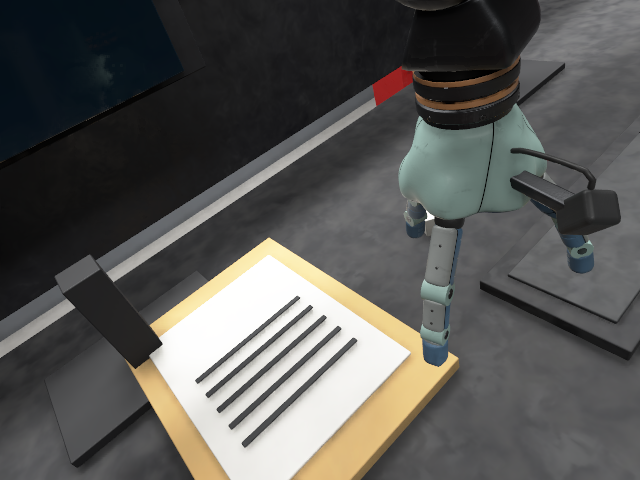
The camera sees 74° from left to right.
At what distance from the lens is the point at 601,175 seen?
2.134ft

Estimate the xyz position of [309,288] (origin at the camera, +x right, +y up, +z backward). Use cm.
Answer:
(-1.6, -7.2, -63.2)

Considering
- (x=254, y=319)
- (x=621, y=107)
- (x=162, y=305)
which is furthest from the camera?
(x=621, y=107)

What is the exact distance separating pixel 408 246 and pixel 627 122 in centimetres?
48.5

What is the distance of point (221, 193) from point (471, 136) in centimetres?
245.9

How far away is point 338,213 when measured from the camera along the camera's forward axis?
0.80 m

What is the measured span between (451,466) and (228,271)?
448mm

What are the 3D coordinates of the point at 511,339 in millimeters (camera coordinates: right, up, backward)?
(232, -120, -512)

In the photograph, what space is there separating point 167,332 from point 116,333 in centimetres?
8.4

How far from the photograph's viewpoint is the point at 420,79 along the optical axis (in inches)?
9.50

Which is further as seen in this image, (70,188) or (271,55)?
(271,55)

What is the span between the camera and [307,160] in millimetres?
983

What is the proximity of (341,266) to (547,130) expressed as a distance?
0.50m

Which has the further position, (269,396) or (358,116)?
(358,116)

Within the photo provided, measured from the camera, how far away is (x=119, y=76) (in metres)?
0.47

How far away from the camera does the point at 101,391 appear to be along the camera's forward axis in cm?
59.7

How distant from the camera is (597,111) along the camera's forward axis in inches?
32.44

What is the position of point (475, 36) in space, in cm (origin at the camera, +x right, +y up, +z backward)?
(7.6, 9.9, -20.6)

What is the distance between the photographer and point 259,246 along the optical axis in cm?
75.0

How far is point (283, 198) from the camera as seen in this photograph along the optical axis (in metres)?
0.89

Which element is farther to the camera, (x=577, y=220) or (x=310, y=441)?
(x=310, y=441)

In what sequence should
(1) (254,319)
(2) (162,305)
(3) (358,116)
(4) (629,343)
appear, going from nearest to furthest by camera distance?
(4) (629,343) → (1) (254,319) → (2) (162,305) → (3) (358,116)

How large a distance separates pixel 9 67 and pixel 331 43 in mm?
678
